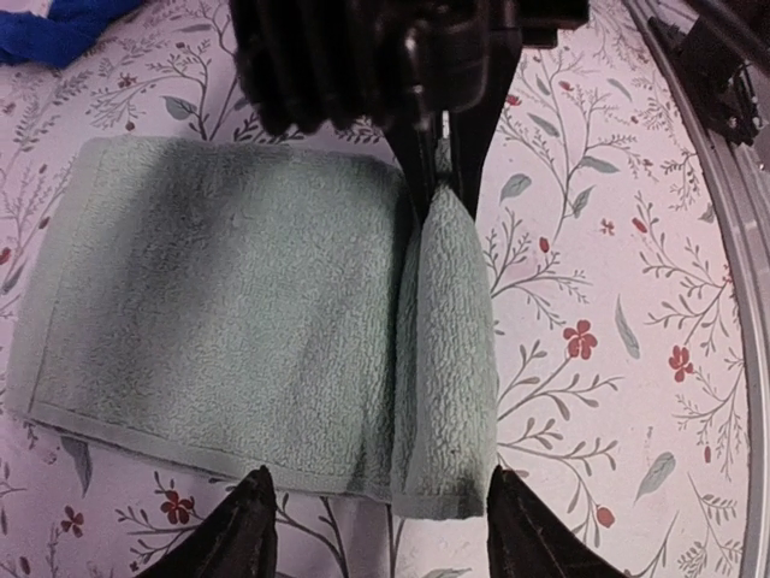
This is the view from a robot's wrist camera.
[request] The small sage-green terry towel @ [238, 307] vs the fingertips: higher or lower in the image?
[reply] higher
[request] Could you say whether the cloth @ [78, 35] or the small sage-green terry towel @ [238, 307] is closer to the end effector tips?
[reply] small sage-green terry towel
